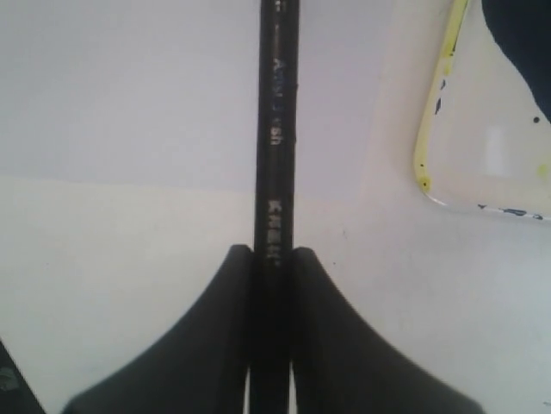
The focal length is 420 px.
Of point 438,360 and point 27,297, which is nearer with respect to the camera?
point 27,297

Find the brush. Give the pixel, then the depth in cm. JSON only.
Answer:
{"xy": [278, 129], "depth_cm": 10.7}

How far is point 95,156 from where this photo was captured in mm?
223

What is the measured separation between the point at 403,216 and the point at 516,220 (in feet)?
0.219

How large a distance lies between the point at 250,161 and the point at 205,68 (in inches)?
2.09

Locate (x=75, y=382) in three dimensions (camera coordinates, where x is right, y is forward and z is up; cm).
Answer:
(-12.0, 25.9, -11.7)

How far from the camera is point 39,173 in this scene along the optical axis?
0.224 m

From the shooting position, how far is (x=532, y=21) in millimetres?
214

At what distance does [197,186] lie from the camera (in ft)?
0.758

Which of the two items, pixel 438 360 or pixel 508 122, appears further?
pixel 438 360

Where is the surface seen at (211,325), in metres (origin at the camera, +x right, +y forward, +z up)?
(-0.012, 0.082, -0.026)

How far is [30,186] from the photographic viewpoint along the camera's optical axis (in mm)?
226

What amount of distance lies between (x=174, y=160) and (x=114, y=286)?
3.24 inches

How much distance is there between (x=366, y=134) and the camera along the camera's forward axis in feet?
0.751

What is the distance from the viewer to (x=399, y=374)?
68 millimetres

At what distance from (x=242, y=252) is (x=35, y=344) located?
200 millimetres

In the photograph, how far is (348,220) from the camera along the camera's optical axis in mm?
242

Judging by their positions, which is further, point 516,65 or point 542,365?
point 542,365
